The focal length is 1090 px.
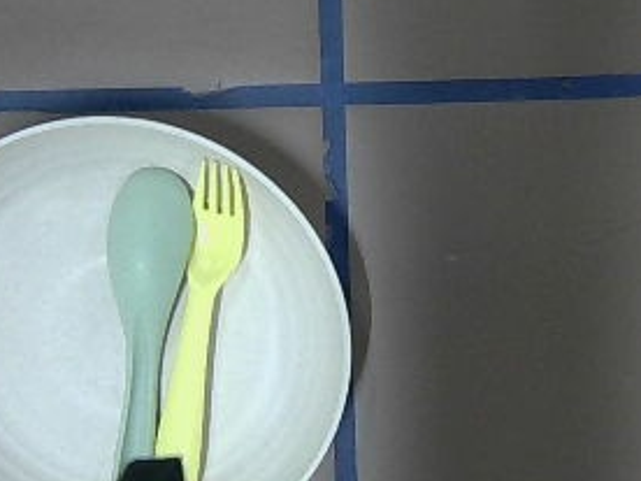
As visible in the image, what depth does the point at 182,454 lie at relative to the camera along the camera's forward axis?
18.91 inches

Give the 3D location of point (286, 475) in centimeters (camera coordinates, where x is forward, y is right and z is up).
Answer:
(48.0, -1.4, -10.2)

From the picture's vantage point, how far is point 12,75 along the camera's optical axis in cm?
47.1

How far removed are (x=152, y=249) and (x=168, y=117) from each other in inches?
2.24

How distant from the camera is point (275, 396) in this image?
0.489 metres

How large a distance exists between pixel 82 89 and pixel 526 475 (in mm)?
259

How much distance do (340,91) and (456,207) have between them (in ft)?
0.232

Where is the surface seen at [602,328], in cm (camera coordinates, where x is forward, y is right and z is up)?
(47.5, 12.5, -3.9)

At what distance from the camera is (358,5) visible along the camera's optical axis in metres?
0.453

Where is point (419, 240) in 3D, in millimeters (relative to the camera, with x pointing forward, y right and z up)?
(474, 43, 0)

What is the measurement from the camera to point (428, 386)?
1.600 ft

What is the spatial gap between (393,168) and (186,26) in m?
0.105

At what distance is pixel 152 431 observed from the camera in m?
0.497

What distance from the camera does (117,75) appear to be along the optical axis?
46.8 centimetres

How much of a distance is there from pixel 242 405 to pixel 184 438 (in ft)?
0.098

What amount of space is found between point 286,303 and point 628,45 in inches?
7.24

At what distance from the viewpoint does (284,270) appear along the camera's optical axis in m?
0.476

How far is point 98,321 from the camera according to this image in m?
0.492
